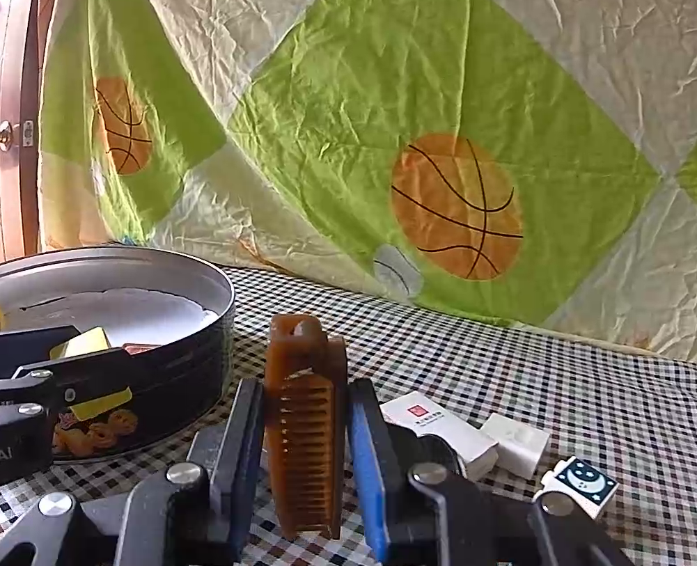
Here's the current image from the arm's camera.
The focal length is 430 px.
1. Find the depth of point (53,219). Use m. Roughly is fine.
0.66
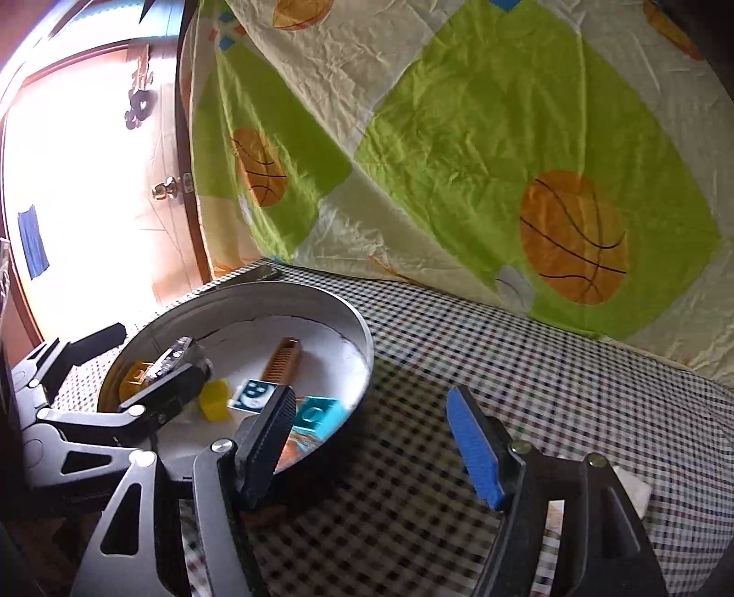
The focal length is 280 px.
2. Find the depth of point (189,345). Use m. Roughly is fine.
0.22
